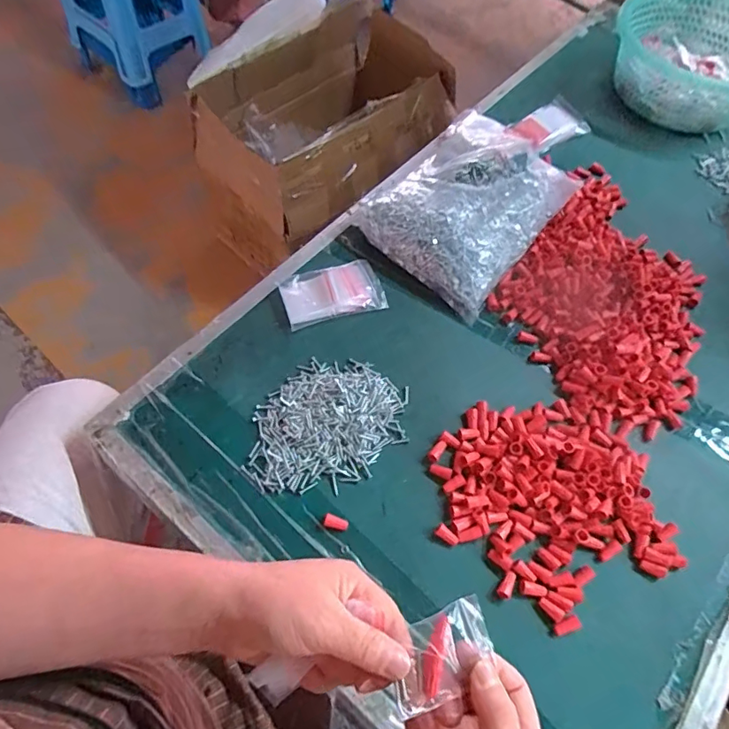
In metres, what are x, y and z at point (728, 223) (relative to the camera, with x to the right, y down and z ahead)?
(0.527, -0.204, 0.724)

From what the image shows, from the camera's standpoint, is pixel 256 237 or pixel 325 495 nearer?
pixel 325 495

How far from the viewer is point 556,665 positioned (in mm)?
434

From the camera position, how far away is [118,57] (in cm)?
171.2

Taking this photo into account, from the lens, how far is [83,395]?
56.2 cm

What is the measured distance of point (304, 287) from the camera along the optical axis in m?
0.60

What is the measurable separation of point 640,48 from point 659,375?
0.59m

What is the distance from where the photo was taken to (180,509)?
475 millimetres

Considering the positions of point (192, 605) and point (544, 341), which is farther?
point (544, 341)

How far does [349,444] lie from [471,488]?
0.13m

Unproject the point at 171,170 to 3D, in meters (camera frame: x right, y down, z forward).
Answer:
(-0.610, -0.613, 1.580)

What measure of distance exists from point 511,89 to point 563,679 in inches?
33.63

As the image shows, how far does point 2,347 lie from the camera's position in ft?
4.40

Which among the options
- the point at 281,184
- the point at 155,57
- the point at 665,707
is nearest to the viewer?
the point at 665,707

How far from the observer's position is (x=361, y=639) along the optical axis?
0.29 meters

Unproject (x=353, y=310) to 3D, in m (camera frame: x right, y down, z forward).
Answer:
(-0.013, -0.063, 0.590)

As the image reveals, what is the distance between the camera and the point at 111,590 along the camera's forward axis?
0.29m

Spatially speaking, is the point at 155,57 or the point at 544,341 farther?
the point at 155,57

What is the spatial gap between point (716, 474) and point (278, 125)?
1.31 meters

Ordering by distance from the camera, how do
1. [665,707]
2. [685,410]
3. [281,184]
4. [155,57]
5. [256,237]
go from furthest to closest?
[155,57] > [256,237] > [281,184] > [685,410] > [665,707]

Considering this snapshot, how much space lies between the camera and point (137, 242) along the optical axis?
1580mm

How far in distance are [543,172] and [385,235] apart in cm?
22.8

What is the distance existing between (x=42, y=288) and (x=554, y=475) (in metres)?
1.55
